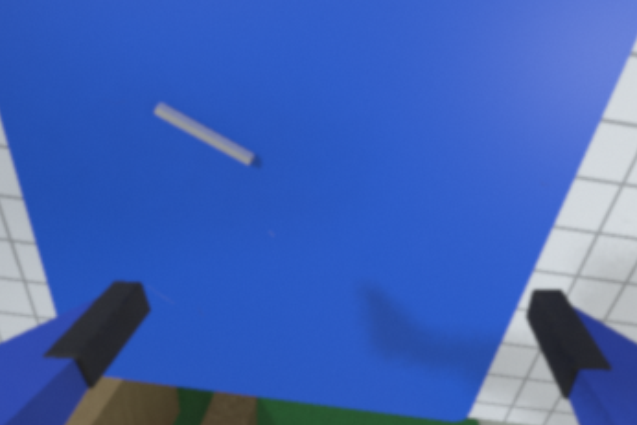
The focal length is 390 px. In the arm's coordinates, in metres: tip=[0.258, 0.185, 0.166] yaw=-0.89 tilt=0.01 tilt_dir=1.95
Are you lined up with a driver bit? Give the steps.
Driver bit: at (203, 133)
Where the gripper would land: (355, 172)
Offset right in the image: about -0.064 m
Offset up in the image: about 0.020 m
Image right, in the arm's axes = (cos(yaw), sin(yaw)) = (cos(-0.89), sin(-0.89)) = (0.629, -0.777)
Image up, in the arm's axes = (-sin(yaw), cos(yaw)) = (0.777, 0.629)
Move = offset right * image right + offset up * image up = -0.064 * (0.629, -0.777) + 0.020 * (0.777, 0.629) = (-0.025, 0.062) m
New position = tip + move = (0.258, 0.185) + (-0.025, 0.062) = (0.233, 0.247) m
Distance to move = sqrt((-0.025)^2 + 0.062^2) = 0.067 m
Lined up (within 0.02 m)? 0.067 >= 0.02, so no
